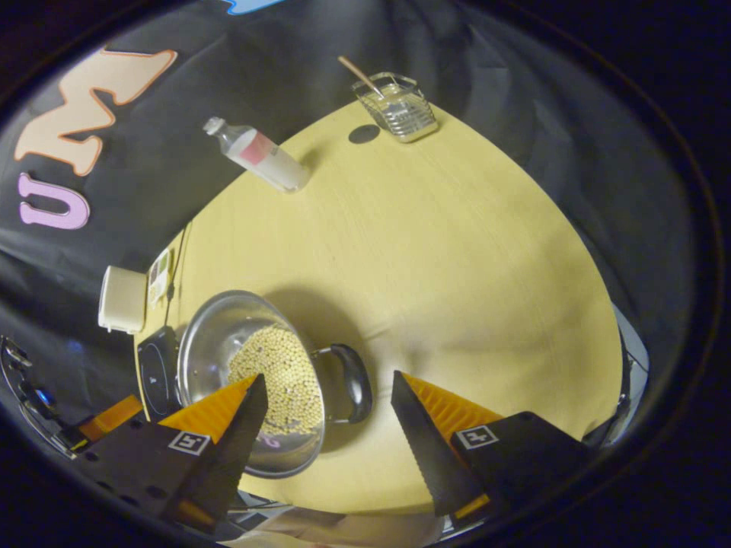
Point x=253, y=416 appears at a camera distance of 10 centimetres.
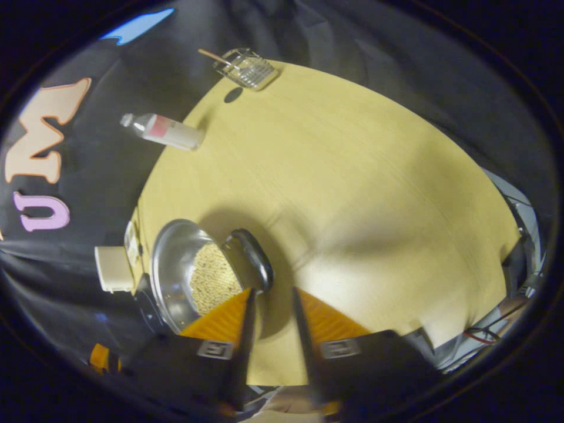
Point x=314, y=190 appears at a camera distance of 23 centimetres.
